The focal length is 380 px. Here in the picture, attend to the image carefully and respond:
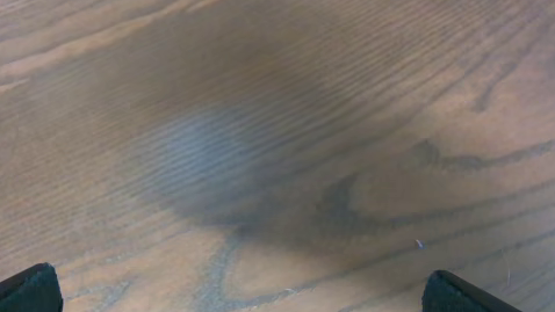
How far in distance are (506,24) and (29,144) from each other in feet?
1.200

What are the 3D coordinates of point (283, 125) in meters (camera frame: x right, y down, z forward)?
(0.004, -0.021, 0.267)

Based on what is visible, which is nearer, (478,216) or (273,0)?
(478,216)

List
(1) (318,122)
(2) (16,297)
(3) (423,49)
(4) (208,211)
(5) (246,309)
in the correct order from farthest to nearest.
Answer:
(3) (423,49), (1) (318,122), (4) (208,211), (5) (246,309), (2) (16,297)

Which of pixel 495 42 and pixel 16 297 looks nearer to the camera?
pixel 16 297

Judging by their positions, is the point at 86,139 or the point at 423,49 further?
the point at 423,49

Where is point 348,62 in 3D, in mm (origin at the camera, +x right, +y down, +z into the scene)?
(52, -70, 286)

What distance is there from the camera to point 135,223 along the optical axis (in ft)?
0.790

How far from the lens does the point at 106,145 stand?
0.854 feet

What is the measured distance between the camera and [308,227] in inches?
9.53

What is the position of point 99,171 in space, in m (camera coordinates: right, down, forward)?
(-0.126, 0.011, 0.253)

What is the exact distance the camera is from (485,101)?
275 mm

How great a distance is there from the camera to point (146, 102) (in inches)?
10.75

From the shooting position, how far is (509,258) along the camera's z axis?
23.8 centimetres

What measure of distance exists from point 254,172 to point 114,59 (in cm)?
14.7

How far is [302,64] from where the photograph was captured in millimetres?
285

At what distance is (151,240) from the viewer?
23.7 cm

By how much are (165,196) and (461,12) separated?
261 mm

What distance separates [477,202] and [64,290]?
268 millimetres

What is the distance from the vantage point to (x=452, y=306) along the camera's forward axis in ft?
0.287

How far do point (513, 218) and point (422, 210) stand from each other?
5.4cm

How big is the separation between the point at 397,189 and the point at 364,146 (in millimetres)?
35

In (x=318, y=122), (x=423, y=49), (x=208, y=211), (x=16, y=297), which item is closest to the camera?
(x=16, y=297)
